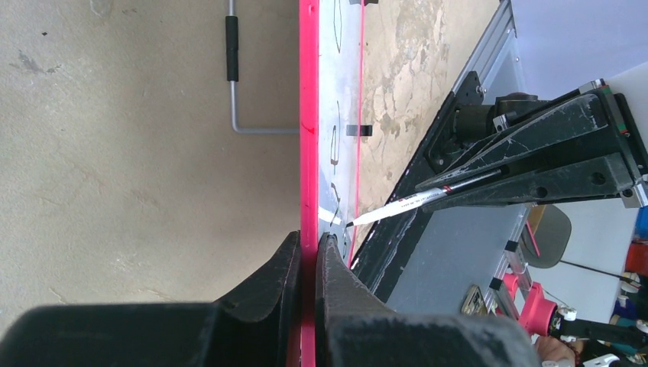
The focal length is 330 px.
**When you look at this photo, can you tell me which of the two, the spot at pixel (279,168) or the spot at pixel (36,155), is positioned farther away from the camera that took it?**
spot at pixel (279,168)

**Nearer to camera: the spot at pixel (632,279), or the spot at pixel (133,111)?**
spot at pixel (133,111)

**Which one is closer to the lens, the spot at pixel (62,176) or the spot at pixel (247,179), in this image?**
spot at pixel (62,176)

